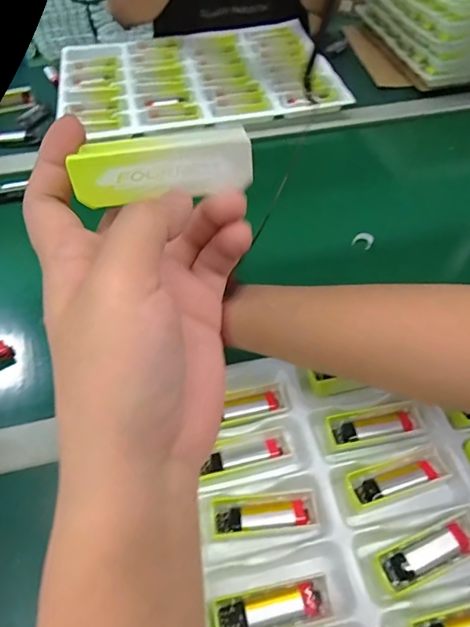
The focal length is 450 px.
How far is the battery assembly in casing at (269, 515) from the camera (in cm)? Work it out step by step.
Edge pixels: (212, 519), (313, 506)
Actual size ≈ 7.7 cm
Size in the image = √((313 - 212)² + (519 - 506)²) = 102 px
Distance = focal length × actual size / size in the image = 450 × 7.7 / 102 = 34.0 cm
